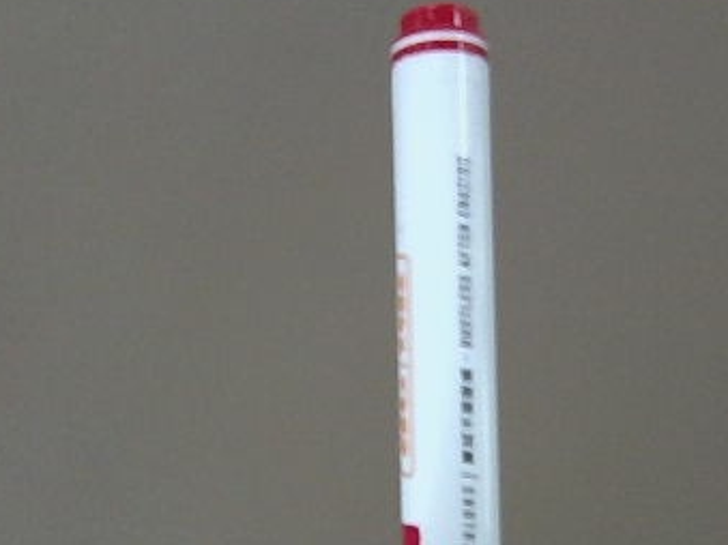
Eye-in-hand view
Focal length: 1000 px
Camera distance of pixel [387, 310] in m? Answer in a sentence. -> I'd estimate 0.436 metres.
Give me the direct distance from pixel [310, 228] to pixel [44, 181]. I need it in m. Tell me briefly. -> Estimated: 0.119 metres.
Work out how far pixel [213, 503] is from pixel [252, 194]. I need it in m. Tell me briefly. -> Straight line: 0.136 metres.
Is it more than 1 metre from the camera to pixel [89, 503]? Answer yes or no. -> No
